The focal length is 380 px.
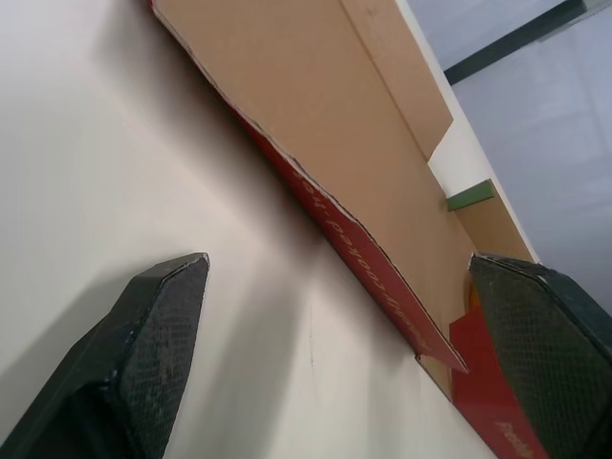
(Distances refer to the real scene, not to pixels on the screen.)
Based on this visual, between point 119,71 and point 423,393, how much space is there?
7.17 inches

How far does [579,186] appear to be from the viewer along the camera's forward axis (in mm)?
840

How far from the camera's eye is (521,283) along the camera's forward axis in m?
0.077

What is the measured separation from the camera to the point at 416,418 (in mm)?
169

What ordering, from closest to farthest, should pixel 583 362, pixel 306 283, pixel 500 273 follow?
pixel 583 362 < pixel 500 273 < pixel 306 283

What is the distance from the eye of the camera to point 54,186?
0.264 feet

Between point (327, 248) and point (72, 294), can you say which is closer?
point (72, 294)

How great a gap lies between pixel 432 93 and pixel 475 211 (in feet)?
0.386

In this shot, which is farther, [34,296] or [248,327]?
[248,327]

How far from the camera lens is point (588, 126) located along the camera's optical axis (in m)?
0.782

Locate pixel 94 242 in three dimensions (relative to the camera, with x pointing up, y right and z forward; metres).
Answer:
(-0.002, -0.047, 0.082)

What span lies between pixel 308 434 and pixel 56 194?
0.095 meters

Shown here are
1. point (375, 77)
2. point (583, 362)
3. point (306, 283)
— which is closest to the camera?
point (583, 362)

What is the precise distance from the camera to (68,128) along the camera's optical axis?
3.41 inches

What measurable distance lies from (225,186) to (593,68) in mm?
895

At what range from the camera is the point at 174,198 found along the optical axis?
10.3 centimetres

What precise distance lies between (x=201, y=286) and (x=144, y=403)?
39 millimetres

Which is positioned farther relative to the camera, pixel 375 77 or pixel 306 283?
pixel 375 77

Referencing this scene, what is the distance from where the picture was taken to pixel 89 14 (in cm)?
10.0

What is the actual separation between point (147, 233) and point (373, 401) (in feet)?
0.350

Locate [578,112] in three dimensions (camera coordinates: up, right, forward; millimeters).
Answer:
(246, 561, 773)

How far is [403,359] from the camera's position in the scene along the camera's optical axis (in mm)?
178

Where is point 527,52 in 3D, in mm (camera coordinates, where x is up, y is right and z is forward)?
(355, 436, 739)
